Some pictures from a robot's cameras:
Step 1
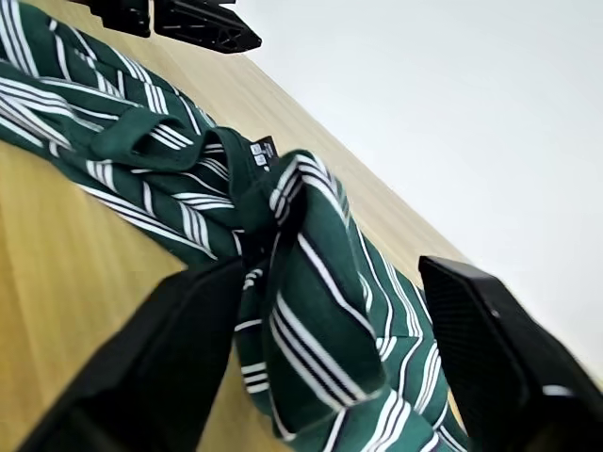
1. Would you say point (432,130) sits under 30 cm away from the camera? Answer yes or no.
No.
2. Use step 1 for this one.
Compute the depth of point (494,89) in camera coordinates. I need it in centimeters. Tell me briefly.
Estimated at 55.1 cm.
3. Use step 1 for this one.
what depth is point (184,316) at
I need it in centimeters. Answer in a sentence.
It's roughly 6.2 cm from the lens.
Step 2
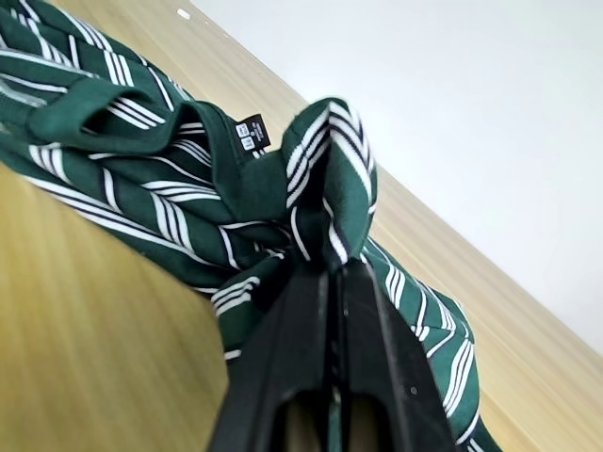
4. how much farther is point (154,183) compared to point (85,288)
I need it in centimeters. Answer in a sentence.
It's 2.8 cm deeper.
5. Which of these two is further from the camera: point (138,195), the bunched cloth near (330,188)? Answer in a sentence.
Point (138,195), it's more distant.
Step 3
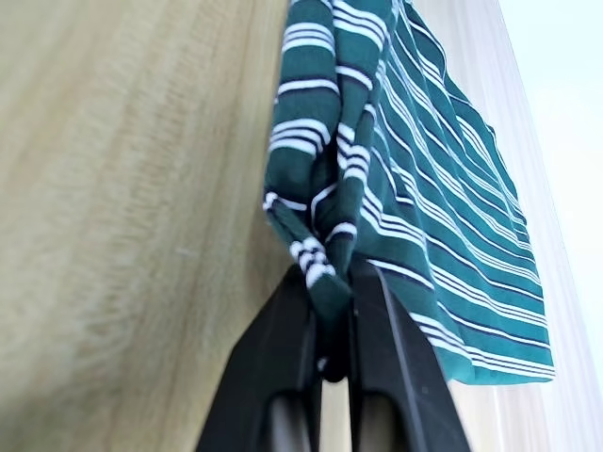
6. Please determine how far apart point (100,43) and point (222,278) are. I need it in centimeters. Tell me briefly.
Somewhere around 8.3 cm.
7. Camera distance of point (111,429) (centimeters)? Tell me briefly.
7.4 cm from the camera.
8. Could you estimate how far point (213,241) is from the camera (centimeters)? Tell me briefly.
Close to 9.5 cm.
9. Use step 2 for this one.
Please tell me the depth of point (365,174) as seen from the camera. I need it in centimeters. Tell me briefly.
8.2 cm, roughly.
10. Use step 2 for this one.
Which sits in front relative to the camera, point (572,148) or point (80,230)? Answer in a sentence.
It looks like point (80,230) is nearer.
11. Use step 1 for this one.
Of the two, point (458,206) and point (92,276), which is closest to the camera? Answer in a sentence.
The nearer one is point (92,276).
